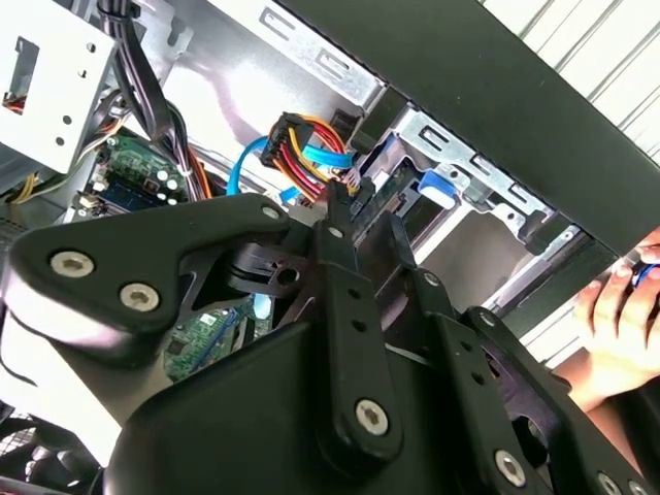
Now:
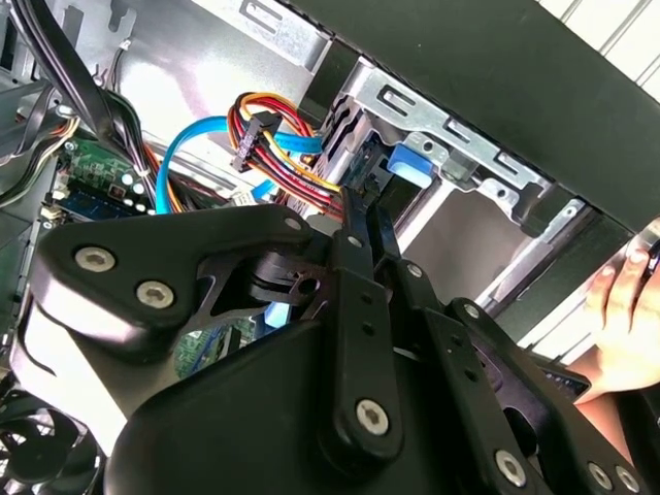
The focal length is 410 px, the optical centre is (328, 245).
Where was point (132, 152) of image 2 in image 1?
[178, 154]
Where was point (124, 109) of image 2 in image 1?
[175, 116]
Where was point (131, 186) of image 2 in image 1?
[165, 181]
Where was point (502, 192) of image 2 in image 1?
[512, 215]
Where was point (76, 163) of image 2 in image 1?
[115, 157]
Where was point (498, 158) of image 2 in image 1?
[512, 188]
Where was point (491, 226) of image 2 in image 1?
[497, 242]
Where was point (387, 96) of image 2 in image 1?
[426, 134]
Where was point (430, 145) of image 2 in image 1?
[456, 174]
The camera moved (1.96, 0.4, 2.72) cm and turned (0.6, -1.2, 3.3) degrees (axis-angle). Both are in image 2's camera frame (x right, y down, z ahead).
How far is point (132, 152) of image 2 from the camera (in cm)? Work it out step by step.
In image 1: (178, 154)
Lens distortion: small
Without the rotation = (178, 154) rotated by (-0.6, 1.2, -3.3) degrees = (183, 168)
Parallax in x = 183 - 132 = 51 px
Pixels from centre = 183 - 328 = -145 px
Depth = (focal length × move right - pixels from centre × move ahead) / parallax = (410 × 1.96 - (-145) × 2.72) / 51 = (803.6 - (-394.4)) / 51 = 1198 / 51 = 23.5 cm
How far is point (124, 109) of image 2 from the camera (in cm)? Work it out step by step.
In image 1: (175, 116)
Lens distortion: small
Without the rotation = (175, 116) rotated by (-0.6, 1.2, -3.3) degrees = (178, 130)
Parallax in x = 178 - 124 = 54 px
Pixels from centre = 178 - 328 = -150 px
Depth = (focal length × move right - pixels from centre × move ahead) / parallax = (410 × 1.96 - (-150) × 2.72) / 54 = (803.6 - (-408)) / 54 = 1211.6 / 54 = 22.4 cm
